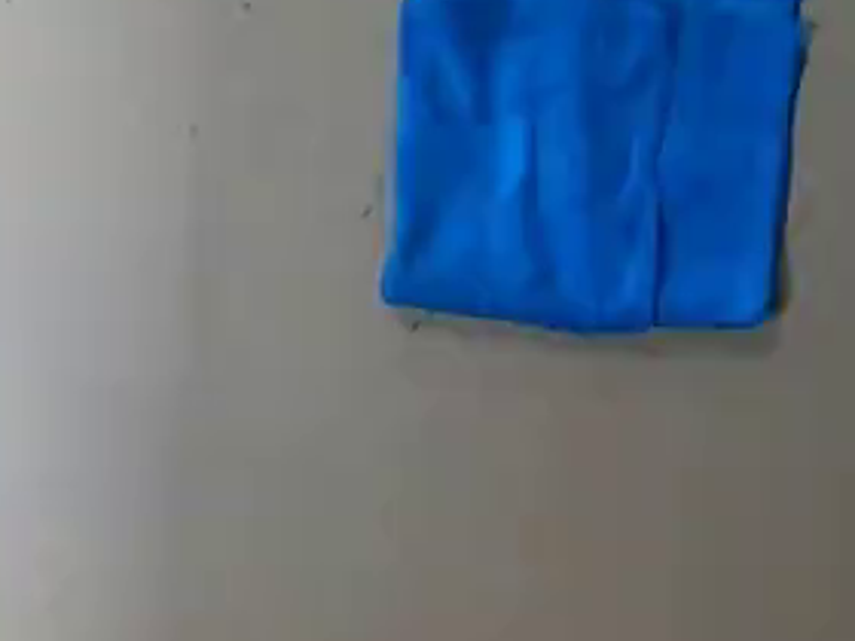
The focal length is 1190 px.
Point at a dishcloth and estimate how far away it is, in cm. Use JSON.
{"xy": [596, 148], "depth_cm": 50.5}
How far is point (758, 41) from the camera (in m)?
0.50
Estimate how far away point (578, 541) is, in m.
0.56
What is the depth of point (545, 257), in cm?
51.9
